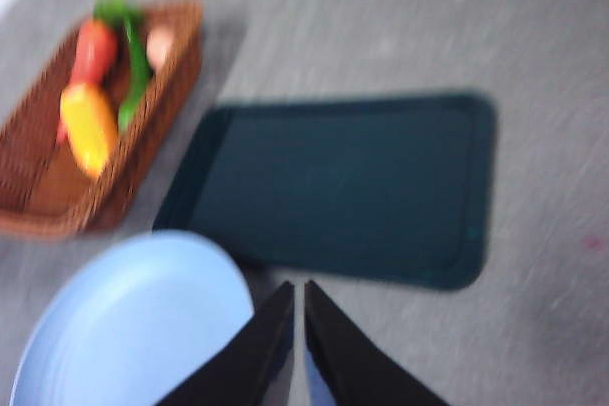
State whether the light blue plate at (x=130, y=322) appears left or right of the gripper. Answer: The answer is left.
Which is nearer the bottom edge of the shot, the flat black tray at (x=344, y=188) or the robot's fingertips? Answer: The robot's fingertips are nearer the bottom of the shot than the flat black tray at (x=344, y=188).
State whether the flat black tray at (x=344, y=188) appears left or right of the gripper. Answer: The answer is right.
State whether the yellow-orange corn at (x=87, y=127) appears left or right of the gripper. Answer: The answer is left.
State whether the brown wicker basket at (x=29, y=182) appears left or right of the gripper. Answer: The answer is left.
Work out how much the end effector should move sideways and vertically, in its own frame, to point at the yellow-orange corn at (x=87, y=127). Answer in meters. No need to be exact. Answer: To line the gripper up with the yellow-orange corn at (x=87, y=127) in its own frame, it should move 0.20 meters left and 0.03 meters down.
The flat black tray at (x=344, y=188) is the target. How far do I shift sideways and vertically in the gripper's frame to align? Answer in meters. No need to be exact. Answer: The alignment correction needed for the flat black tray at (x=344, y=188) in the end effector's frame is 0.04 meters right and 0.05 meters down.
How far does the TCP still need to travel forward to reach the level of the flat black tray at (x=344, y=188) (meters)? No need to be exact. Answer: 0.22 meters or so.
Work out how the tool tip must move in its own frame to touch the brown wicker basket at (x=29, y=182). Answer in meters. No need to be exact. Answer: You'd move 0.27 meters left, 0.09 meters down and 0.33 meters forward.
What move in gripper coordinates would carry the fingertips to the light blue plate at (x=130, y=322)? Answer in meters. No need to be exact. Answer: In the end effector's own frame, reaching the light blue plate at (x=130, y=322) takes a move of 0.13 meters left, 0.16 meters down and 0.19 meters forward.
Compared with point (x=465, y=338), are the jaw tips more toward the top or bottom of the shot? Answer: The jaw tips are closer to the top edge than point (x=465, y=338).
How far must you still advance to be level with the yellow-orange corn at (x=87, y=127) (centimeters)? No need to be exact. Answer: About 32 centimeters along the axis.
